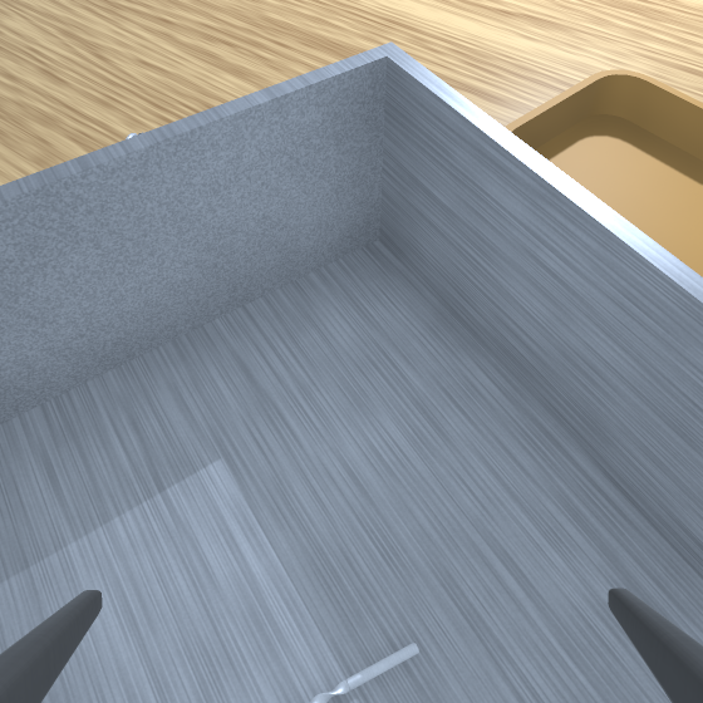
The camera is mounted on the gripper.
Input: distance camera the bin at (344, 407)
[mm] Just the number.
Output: 209
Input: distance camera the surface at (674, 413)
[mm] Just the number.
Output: 152
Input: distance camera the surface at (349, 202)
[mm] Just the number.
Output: 227
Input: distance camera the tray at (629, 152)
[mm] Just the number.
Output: 287
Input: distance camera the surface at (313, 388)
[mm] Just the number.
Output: 213
